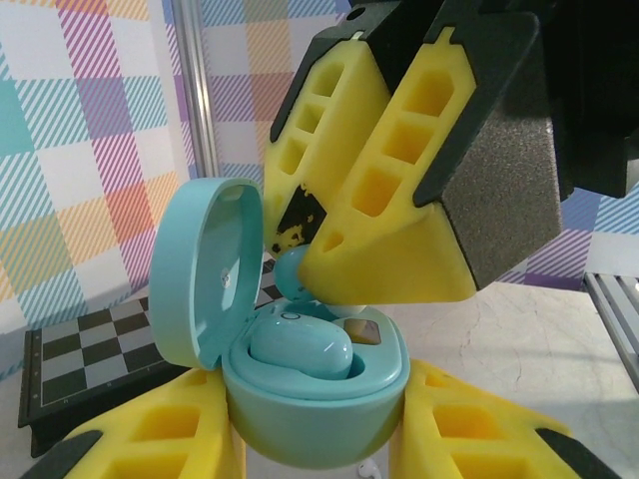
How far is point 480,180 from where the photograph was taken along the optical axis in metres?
0.072

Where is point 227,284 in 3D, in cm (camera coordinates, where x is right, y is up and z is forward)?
(-2.0, -1.0, 9.1)

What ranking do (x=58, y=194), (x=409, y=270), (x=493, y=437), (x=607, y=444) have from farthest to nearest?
(x=58, y=194)
(x=607, y=444)
(x=409, y=270)
(x=493, y=437)

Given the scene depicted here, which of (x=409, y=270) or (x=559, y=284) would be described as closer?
(x=409, y=270)

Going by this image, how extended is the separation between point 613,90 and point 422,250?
0.195 ft

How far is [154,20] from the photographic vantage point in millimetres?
693

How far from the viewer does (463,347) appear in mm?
499

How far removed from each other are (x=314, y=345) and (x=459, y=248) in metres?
0.034

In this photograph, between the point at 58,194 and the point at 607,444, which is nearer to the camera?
the point at 607,444

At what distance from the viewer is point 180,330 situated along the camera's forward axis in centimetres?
6.4

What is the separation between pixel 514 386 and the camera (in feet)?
1.422

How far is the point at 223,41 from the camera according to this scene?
750 mm

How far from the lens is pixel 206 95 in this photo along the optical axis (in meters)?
0.795

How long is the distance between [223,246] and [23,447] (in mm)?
454

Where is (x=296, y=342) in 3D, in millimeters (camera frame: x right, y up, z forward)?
(-3, -18, 71)

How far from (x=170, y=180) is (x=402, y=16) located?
0.744 meters

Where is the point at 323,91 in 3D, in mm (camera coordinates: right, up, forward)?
(3, 43, 112)

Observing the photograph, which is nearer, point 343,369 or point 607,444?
point 343,369

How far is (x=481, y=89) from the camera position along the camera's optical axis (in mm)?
70

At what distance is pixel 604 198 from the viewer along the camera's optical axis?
0.614m

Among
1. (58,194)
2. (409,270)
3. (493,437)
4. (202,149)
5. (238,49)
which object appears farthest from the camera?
(202,149)

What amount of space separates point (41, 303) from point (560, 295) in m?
0.769

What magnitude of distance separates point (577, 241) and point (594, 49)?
68.7cm
